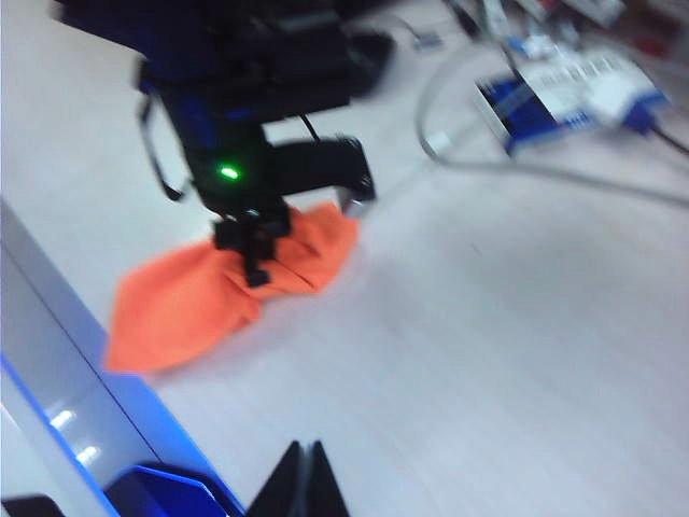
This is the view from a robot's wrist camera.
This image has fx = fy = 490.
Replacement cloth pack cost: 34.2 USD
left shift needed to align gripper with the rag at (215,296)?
yes
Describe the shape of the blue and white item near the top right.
Rectangular and box-like
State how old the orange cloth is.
I can't tell the cloth's age from the photo.
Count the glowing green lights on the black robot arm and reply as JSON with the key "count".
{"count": 1}
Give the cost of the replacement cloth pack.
34.2 USD
